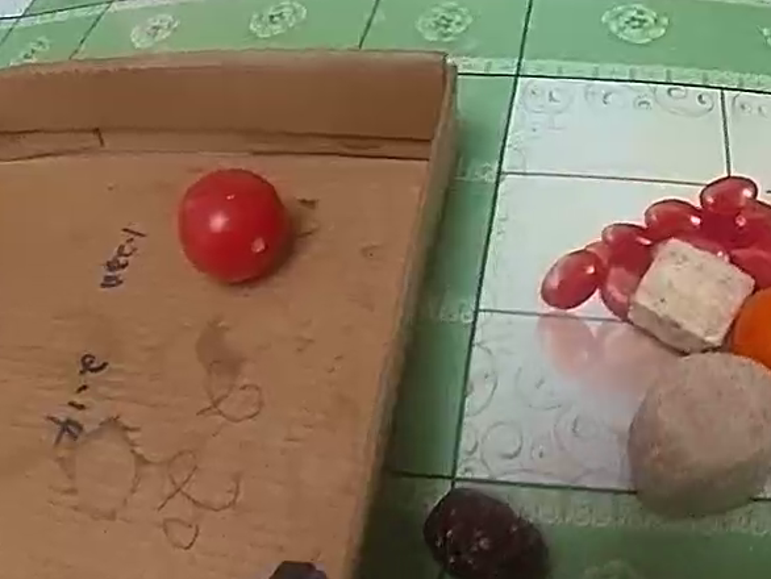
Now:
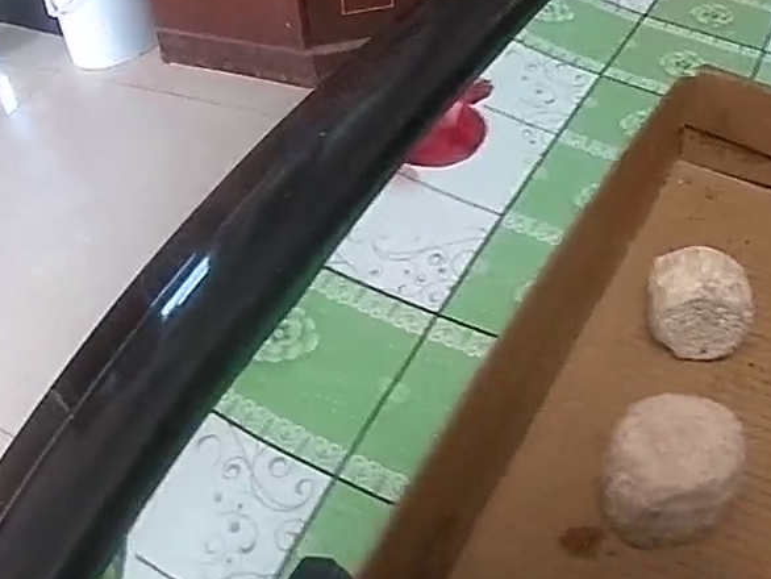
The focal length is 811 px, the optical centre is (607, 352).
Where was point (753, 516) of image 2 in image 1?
out of view
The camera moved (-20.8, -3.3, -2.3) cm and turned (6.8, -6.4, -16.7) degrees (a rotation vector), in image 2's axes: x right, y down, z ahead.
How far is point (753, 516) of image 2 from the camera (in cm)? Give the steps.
In image 1: out of view, so can't triangulate
Estimated depth ≈ 20.2 cm
